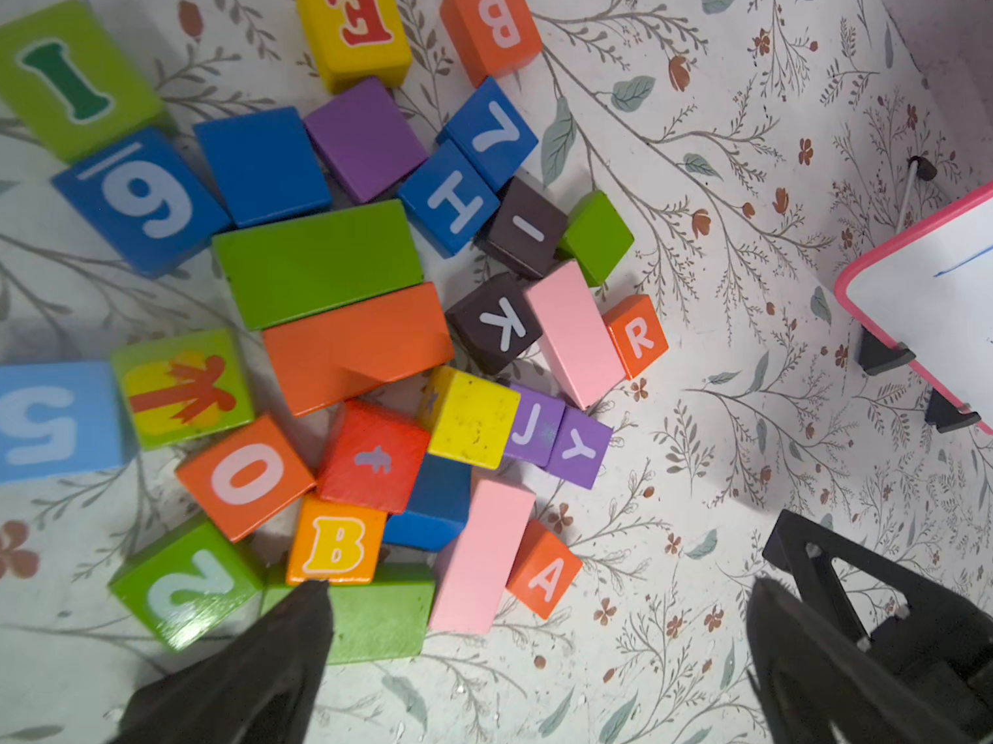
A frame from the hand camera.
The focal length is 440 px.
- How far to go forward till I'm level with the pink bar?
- 0.066 meters
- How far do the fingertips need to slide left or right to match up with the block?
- Left: 0.002 meters
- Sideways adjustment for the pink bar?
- Left: 0.029 meters
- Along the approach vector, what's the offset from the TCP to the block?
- 0.075 meters
